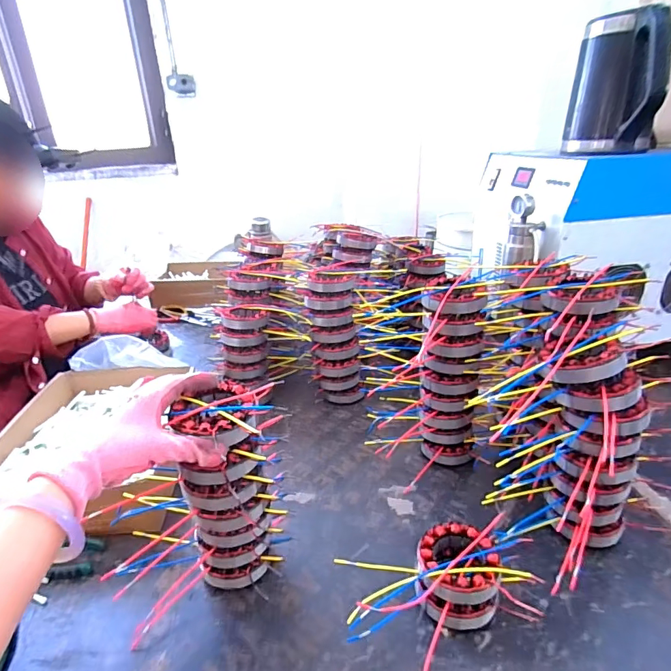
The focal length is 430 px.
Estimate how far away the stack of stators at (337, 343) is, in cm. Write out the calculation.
Edge pixels: (330, 265), (341, 404)
Actual size: about 26.8 cm
Apparent size = sqrt((341 - 330)^2 + (404 - 265)^2) = 139 px
Depth = focal length * actual size / apparent size = 430 * 26.8 / 139 = 82.9 cm
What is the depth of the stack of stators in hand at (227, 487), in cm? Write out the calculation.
Edge pixels: (223, 381), (231, 590)
Actual size: about 22.6 cm
Apparent size = sqrt((231 - 223)^2 + (590 - 381)^2) = 209 px
Depth = focal length * actual size / apparent size = 430 * 22.6 / 209 = 46.5 cm
